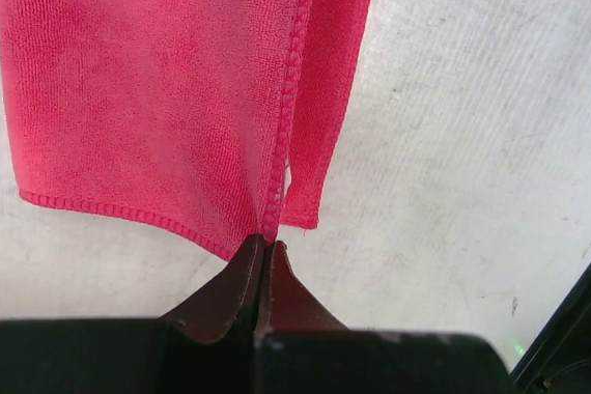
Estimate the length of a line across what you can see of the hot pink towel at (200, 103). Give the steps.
Physical span ≈ 15.1 cm
Opposite edges: (5, 103), (345, 103)
Span in the image = 345 − 5 = 340 px
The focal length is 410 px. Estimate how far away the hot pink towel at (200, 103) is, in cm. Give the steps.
Depth = focal length × physical span ÷ span in the image = 410 × 15.1 ÷ 340 = 18.2 cm
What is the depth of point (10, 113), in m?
0.173
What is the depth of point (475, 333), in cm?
29.7
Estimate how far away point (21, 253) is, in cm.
21.7
